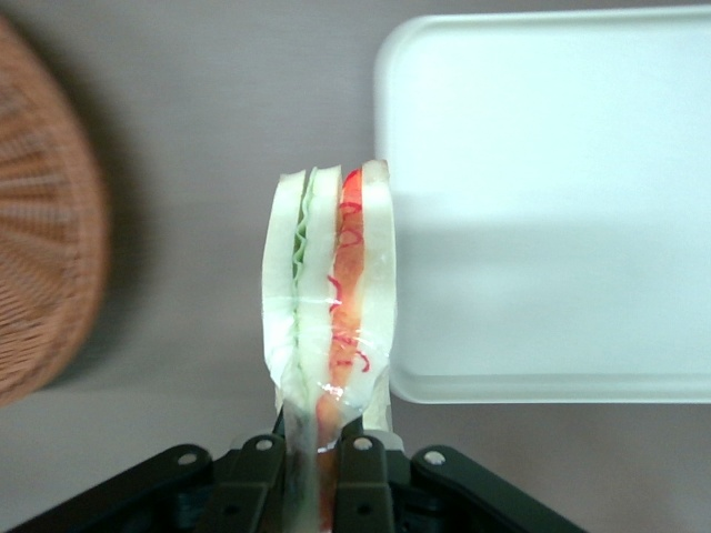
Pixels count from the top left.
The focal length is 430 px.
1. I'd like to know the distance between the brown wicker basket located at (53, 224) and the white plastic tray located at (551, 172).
34.3 cm.
